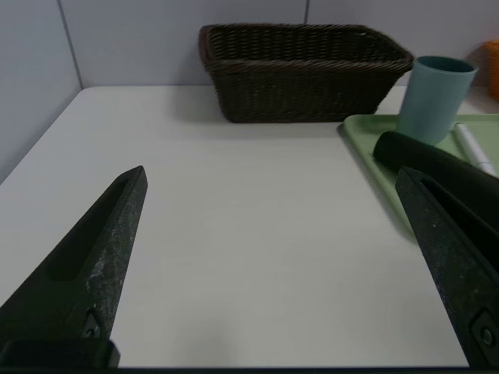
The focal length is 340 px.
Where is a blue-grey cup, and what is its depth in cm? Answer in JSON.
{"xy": [442, 74], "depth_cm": 38.4}
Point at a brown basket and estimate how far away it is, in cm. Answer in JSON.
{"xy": [298, 73], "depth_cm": 42.5}
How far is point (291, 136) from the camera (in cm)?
47.2
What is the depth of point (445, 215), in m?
0.094
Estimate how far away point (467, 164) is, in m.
0.341
